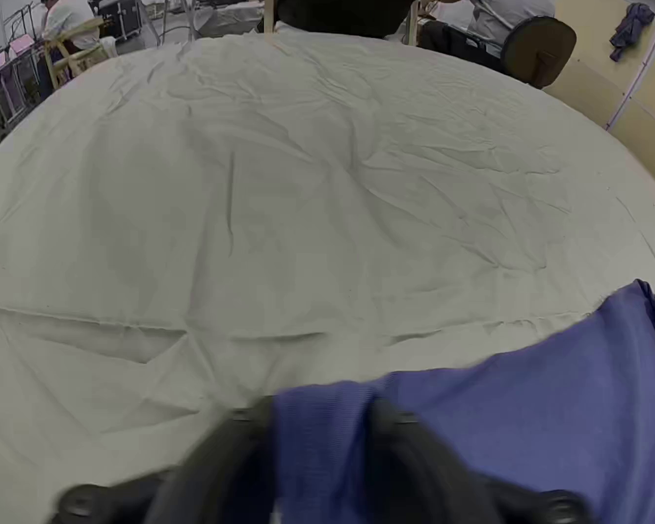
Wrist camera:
If you measured from the camera, would the surface at (198, 216) or the surface at (359, 391) be closer? Use a full sentence.
=> For the surface at (198, 216) versus the surface at (359, 391), closer to the camera is the surface at (359, 391).
How far are the surface at (359, 391) and the surface at (483, 134) from each other? Roughly is fine. Use a full sentence.
=> From the surface at (359, 391) to the surface at (483, 134) it is 307 mm.
How far does the surface at (216, 227) lie from the point of view of this shot? Roughly is fine. Use a full sentence.
=> The surface at (216, 227) lies at roughly 151 mm from the camera.
Compute the depth of the surface at (318, 282) in camera coordinates. Roughly is fine. Use a full sentence.
=> The range from the camera to the surface at (318, 282) is 137 mm.
As seen in the photo, which lies farther from the camera: the surface at (483, 134) or the surface at (172, 274)? Use a full sentence.
=> Between the surface at (483, 134) and the surface at (172, 274), the greater distance from the camera belongs to the surface at (483, 134).
